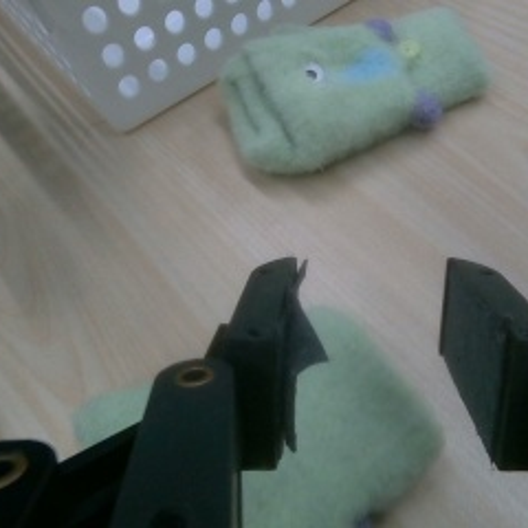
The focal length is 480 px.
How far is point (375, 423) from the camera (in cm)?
14.5
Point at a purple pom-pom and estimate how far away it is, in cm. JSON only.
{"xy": [425, 111], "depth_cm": 20.1}
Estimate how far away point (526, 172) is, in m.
0.194
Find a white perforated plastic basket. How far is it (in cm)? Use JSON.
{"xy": [141, 49], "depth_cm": 20.1}
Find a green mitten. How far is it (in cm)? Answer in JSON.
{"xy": [328, 86], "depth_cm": 19.7}
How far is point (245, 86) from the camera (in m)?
0.206
